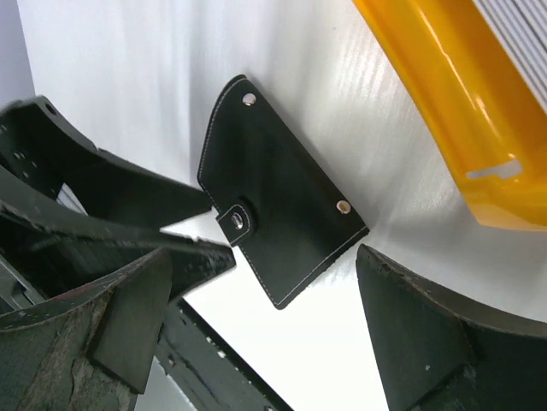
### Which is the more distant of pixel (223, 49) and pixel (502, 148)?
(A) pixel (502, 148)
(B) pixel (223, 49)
(B)

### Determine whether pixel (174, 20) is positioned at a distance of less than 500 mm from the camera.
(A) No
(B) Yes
(B)

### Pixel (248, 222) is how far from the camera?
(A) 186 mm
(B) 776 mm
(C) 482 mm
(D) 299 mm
(A)

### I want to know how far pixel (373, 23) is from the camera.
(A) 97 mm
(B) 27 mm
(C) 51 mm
(A)

